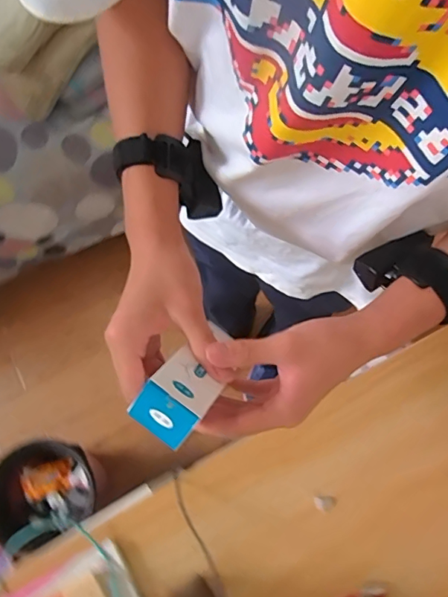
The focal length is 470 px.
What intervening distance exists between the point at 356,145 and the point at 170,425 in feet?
0.772

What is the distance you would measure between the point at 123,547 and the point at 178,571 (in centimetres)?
7.1

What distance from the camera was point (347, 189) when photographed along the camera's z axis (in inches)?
14.32

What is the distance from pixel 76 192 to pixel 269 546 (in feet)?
3.555

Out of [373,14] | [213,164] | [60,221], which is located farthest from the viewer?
[60,221]

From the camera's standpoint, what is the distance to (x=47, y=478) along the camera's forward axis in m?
1.240

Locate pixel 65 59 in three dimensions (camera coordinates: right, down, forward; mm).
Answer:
(-357, -541, 1135)

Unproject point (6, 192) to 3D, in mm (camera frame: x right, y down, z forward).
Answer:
(-557, -266, 1259)

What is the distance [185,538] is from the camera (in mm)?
538

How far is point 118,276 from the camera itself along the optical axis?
1626 millimetres

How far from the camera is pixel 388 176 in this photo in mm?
327

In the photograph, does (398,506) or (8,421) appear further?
(8,421)

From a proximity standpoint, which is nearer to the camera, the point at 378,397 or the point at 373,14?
the point at 373,14

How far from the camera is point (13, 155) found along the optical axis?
124.9cm

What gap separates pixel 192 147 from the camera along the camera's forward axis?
0.462 metres

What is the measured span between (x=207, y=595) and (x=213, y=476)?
0.435ft

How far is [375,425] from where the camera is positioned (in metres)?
0.586

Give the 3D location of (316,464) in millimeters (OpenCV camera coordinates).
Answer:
(118, 211, 577)

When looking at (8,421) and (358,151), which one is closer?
(358,151)

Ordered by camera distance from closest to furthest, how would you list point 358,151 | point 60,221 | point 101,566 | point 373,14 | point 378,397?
1. point 373,14
2. point 358,151
3. point 101,566
4. point 378,397
5. point 60,221

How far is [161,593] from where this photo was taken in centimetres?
52.0

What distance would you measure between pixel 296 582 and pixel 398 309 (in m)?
0.365

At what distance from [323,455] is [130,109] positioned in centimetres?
44.5
